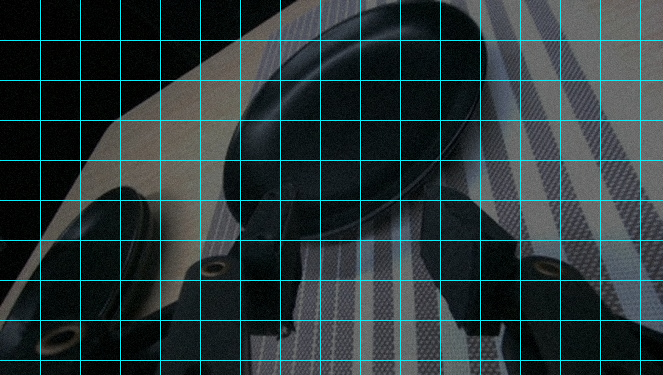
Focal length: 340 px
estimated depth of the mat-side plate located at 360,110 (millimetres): 268
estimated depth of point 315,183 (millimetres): 253
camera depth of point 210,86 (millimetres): 486
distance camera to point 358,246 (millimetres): 207
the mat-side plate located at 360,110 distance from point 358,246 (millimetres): 115
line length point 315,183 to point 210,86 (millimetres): 318
